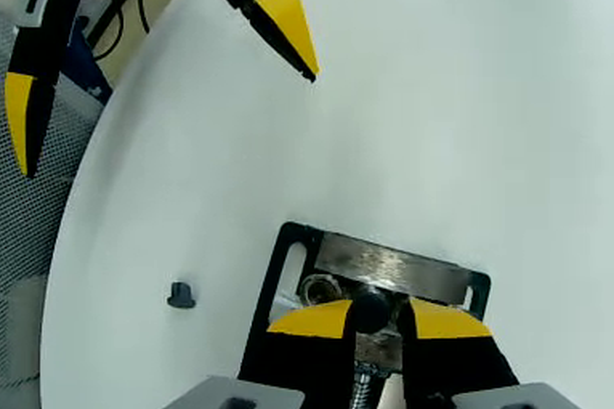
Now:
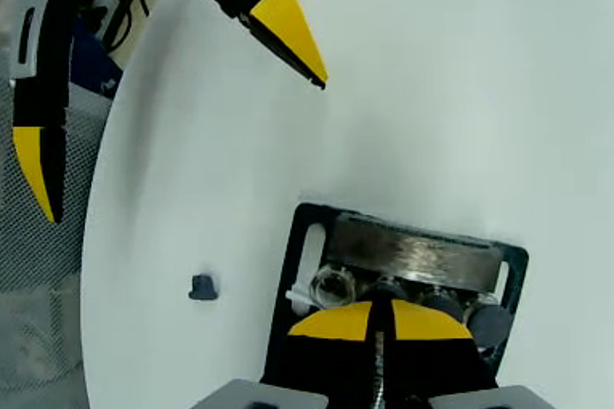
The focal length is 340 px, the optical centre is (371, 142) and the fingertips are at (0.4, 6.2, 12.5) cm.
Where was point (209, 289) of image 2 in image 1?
[187, 297]
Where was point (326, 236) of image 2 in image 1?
[307, 254]
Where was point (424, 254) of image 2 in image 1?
[402, 267]
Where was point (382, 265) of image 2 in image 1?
[364, 275]
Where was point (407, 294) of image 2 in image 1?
[388, 300]
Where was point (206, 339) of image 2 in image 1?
[179, 348]
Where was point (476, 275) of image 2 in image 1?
[448, 289]
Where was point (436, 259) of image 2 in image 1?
[413, 272]
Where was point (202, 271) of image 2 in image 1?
[181, 279]
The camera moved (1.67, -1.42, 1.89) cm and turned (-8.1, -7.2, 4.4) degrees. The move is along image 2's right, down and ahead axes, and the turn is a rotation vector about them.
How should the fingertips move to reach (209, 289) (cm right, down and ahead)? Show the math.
Same point in image 1: (187, 297)
Lens distortion: too large to triangulate
Estimated depth: about 18.0 cm
Right of the camera: about -10.0 cm
Down from the camera: about 9.2 cm
From the fingertips = (right, down, depth) - fingertips = (-10.0, 9.2, 18.0) - (0.4, 6.2, 12.5) = (-10.4, 3.0, 5.5) cm
Between the fingers? no
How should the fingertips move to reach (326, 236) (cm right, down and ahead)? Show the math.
Same point in image 1: (307, 254)
Lens distortion: small
Corrected for the turn = (307, 254) rotated by (8.1, 7.2, -4.4) degrees = (358, 204)
Parallax in x = 358 - 326 = 32 px
Pixels from centre = 358 - 371 = -13 px
Depth = (focal length * move right - pixels from centre * move ahead) / parallax = (340 * 1.67 - (-13) * 1.89) / 32 = (567.8 - (-24.57)) / 32 = 592.37 / 32 = 18.5 cm
Right of the camera: about -2.5 cm
Down from the camera: about 5.3 cm
From the fingertips = (right, down, depth) - fingertips = (-2.5, 5.3, 18.5) - (0.4, 6.2, 12.5) = (-2.9, -0.9, 6.0) cm
Between the fingers? no
